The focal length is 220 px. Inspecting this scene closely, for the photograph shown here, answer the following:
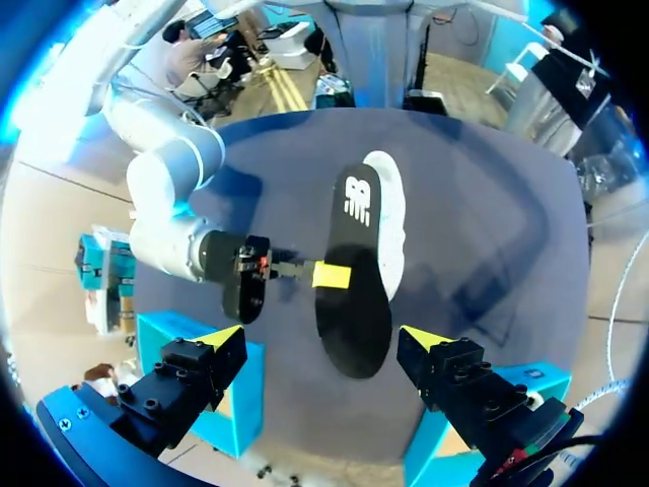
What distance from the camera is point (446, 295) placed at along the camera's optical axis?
1.281ft

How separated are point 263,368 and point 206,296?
24.8 cm

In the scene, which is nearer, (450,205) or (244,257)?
(244,257)

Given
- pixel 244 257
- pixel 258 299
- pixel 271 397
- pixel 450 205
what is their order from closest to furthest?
pixel 244 257 → pixel 258 299 → pixel 450 205 → pixel 271 397

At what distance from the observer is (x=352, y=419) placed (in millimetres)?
392

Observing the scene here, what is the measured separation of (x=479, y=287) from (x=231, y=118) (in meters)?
2.182

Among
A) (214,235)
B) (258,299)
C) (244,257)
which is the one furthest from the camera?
(258,299)

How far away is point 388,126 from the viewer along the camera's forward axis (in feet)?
1.538

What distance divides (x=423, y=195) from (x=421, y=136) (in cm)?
16.7

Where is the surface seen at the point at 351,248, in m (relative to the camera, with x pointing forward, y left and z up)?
(0.236, -0.032, 0.001)

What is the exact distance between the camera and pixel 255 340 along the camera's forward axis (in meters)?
0.472

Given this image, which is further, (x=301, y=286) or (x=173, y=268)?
(x=301, y=286)

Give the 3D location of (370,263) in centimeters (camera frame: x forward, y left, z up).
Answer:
(22.6, -5.1, -1.6)

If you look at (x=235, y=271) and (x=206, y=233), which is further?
(x=206, y=233)

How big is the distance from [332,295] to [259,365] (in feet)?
1.120

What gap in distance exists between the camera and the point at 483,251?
14.99 inches

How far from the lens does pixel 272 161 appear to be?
0.527m

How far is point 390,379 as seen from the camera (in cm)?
39.0

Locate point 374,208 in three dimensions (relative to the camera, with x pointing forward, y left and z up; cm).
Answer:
(23.1, -5.8, 4.5)

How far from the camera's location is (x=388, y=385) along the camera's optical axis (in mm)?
389

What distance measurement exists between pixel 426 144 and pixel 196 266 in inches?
21.38

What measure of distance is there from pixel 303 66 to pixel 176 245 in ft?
7.024

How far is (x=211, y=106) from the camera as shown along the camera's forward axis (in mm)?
1611
